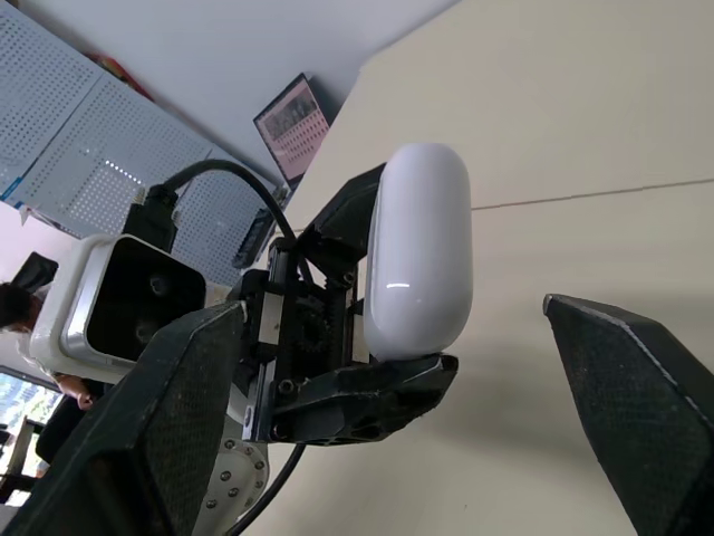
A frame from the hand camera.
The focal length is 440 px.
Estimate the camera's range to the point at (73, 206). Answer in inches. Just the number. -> 49.2
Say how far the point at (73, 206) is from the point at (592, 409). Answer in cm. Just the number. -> 147.4
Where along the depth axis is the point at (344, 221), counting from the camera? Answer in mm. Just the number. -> 171
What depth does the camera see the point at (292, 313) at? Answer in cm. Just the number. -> 17.0
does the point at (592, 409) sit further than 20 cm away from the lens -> no
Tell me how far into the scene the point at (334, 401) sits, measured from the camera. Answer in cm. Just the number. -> 12.1
